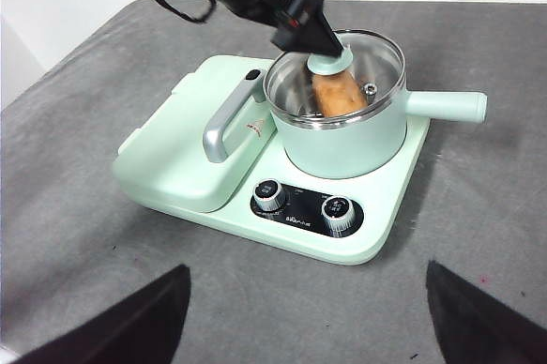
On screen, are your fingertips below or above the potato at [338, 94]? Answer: below
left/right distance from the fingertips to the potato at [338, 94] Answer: right 0.032 m
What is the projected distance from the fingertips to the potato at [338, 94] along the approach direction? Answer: about 0.347 m
